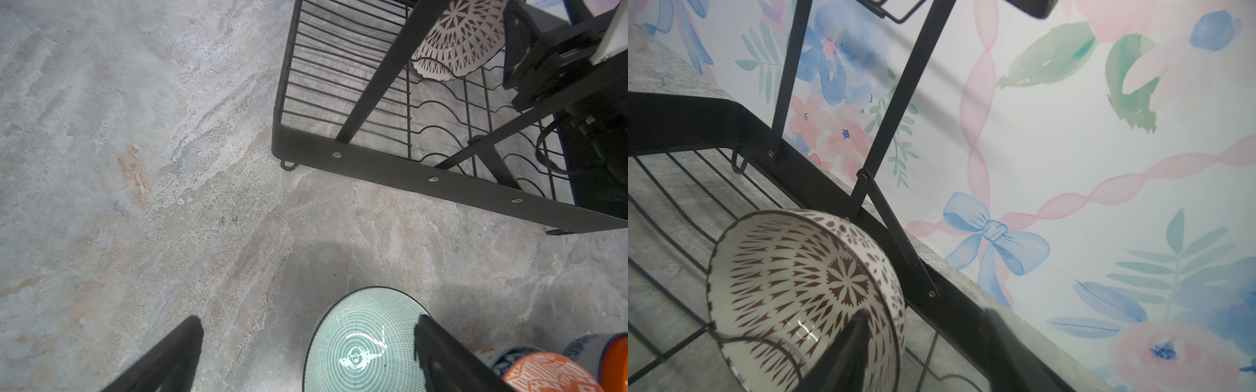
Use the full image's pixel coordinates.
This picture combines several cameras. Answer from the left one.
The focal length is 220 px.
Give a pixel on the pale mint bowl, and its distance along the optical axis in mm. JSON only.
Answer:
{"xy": [360, 342], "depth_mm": 201}

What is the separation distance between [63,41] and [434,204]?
0.429 m

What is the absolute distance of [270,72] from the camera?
0.265 meters

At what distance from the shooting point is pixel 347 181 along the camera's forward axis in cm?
25.0

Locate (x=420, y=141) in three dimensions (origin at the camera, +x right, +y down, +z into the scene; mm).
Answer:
(145, -73, 287)

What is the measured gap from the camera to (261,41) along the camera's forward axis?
27.4 cm

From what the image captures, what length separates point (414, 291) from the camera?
23.4 centimetres

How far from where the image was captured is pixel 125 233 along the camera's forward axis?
0.189 meters

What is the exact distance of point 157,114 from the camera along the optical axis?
0.221 metres

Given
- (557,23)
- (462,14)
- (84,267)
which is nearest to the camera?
(84,267)

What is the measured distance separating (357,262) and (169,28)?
0.321 metres

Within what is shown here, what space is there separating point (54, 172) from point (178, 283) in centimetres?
13.9

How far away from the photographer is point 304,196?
23.4cm

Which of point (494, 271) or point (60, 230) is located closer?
point (60, 230)

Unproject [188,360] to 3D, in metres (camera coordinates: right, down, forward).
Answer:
(-0.045, 0.056, 0.083)

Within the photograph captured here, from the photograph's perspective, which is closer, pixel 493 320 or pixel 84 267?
pixel 84 267

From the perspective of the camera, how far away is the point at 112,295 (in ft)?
0.576

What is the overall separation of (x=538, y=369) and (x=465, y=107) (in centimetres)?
28.8
